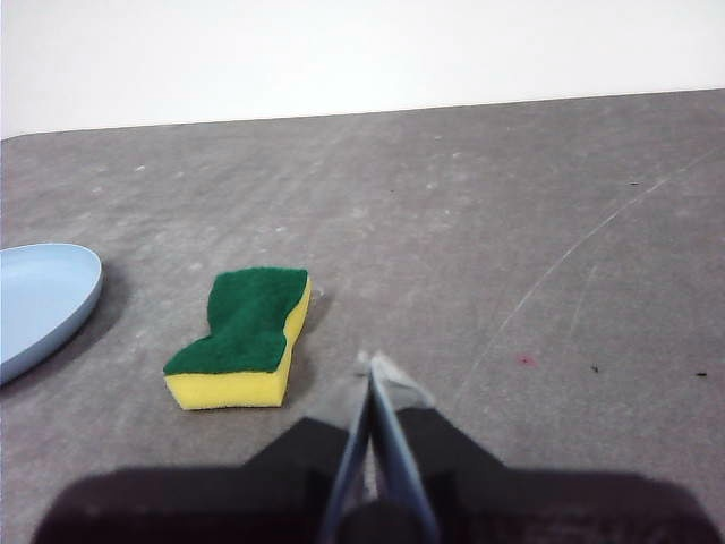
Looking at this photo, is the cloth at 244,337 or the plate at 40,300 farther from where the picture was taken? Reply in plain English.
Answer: The plate is the more distant one.
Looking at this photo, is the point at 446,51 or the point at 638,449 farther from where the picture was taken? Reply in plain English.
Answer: The point at 446,51 is the more distant one.
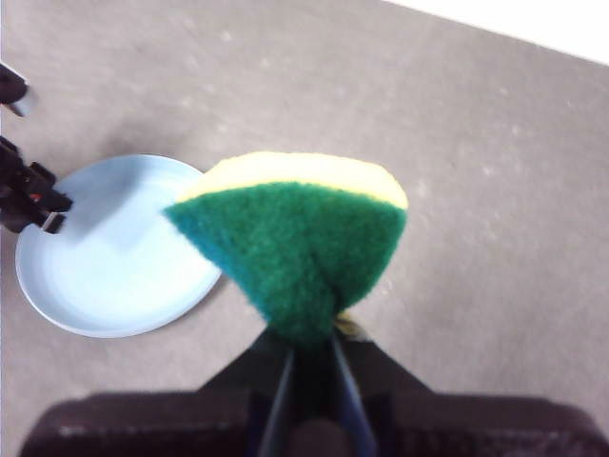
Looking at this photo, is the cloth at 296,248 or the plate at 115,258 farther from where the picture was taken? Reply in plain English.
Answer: The plate is the more distant one.
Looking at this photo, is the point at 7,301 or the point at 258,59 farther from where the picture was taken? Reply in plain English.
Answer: The point at 258,59 is the more distant one.
